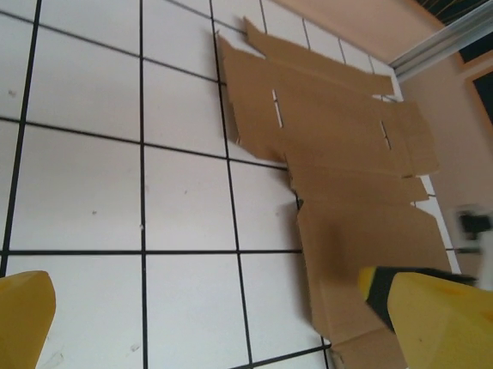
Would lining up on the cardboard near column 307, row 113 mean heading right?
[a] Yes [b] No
[a] Yes

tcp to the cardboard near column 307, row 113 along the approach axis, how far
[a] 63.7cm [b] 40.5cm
[b] 40.5cm

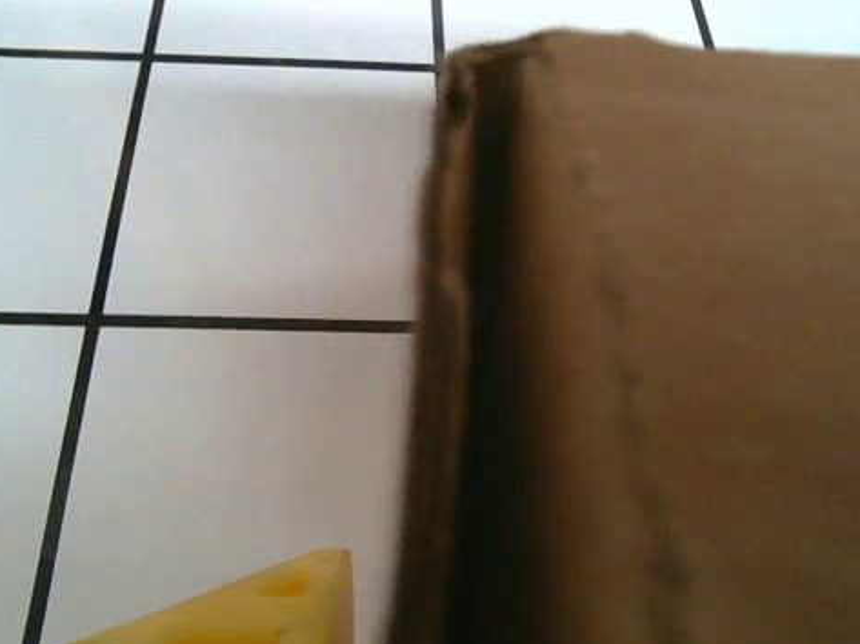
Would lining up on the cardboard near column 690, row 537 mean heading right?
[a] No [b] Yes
[b] Yes

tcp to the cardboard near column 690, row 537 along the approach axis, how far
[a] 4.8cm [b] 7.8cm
[a] 4.8cm

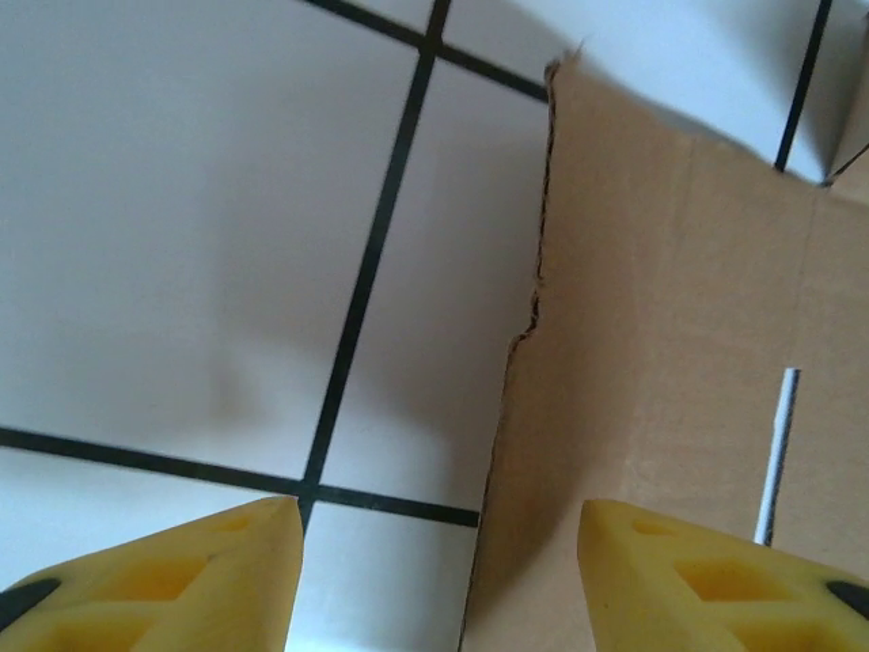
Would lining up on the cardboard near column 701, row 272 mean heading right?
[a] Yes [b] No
[a] Yes

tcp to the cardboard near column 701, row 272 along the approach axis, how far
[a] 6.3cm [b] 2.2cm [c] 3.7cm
[a] 6.3cm

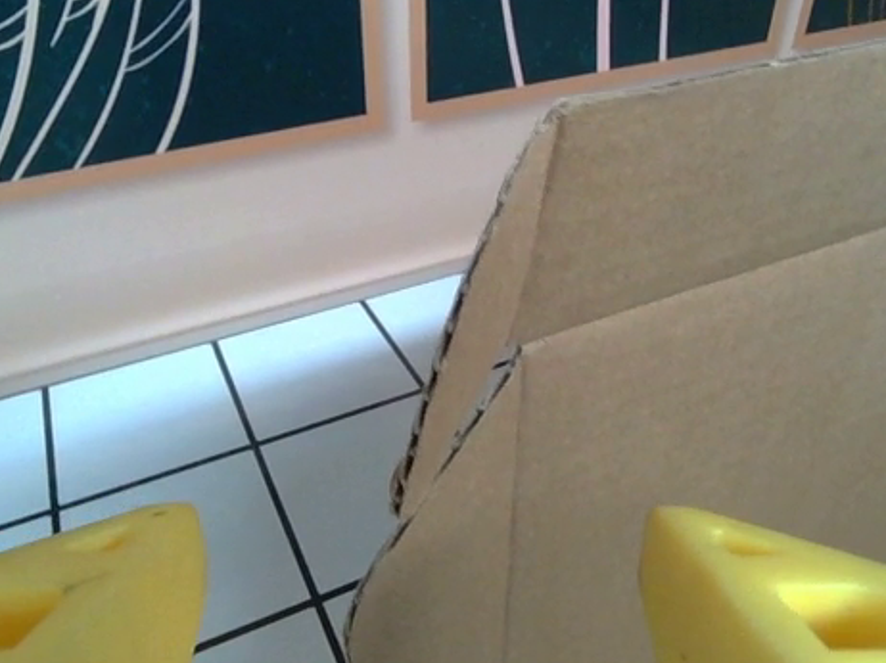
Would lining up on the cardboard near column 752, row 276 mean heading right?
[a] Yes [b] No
[a] Yes

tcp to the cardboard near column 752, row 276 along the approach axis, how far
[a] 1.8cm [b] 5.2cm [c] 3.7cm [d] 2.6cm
[b] 5.2cm

